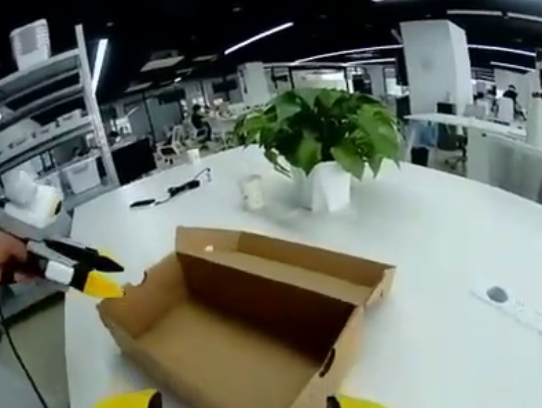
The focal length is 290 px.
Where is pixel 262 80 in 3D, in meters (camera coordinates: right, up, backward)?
(-0.146, 2.864, -6.282)

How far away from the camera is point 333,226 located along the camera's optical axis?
0.63 m

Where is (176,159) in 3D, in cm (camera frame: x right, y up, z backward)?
(-157.7, 80.5, -475.4)

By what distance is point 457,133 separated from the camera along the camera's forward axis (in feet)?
11.92

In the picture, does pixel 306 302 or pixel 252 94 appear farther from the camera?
pixel 252 94

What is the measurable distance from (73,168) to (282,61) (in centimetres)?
553.3

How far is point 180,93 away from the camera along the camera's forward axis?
20.188 feet

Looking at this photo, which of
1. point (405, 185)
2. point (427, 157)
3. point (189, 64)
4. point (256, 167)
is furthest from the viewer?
point (189, 64)

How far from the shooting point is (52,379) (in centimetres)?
102.5

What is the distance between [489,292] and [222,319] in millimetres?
424

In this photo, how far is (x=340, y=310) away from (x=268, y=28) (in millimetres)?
5998

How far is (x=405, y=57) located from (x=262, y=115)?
223.72 inches

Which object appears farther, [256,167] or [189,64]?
[189,64]

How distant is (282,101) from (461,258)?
46.5 centimetres

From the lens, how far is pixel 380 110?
60.7 cm

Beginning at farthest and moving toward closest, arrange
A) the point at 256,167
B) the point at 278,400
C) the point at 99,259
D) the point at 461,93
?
the point at 461,93 → the point at 256,167 → the point at 99,259 → the point at 278,400

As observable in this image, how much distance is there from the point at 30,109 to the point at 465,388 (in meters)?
3.98

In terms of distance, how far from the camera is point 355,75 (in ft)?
19.58

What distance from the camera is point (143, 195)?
3.870ft

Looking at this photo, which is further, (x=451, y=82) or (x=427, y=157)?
(x=451, y=82)

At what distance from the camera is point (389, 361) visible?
0.28m

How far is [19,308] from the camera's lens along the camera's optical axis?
1.51 metres

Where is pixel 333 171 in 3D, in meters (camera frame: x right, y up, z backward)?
(0.144, 0.077, -0.662)
